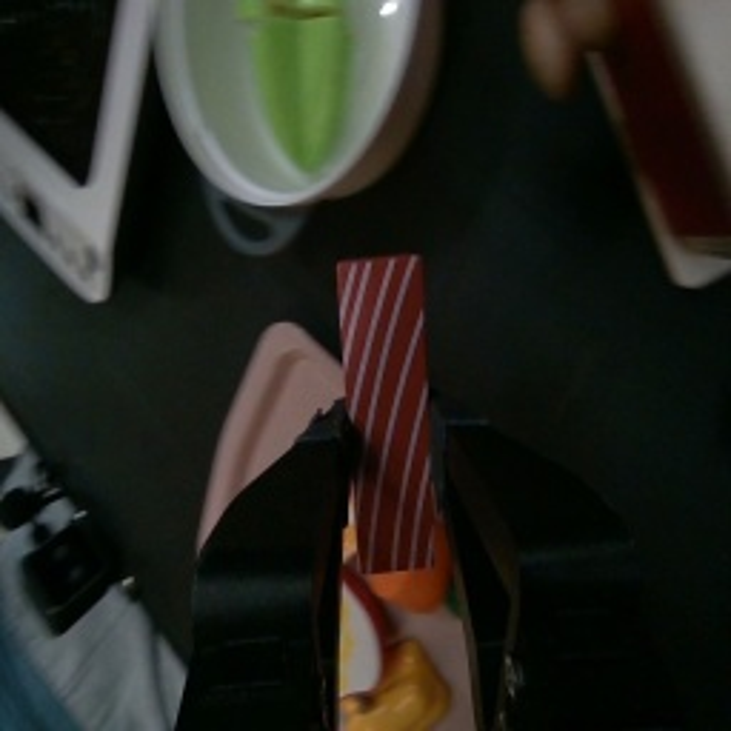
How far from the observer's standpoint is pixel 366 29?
8.80 inches

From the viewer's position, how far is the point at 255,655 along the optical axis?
0.061 metres
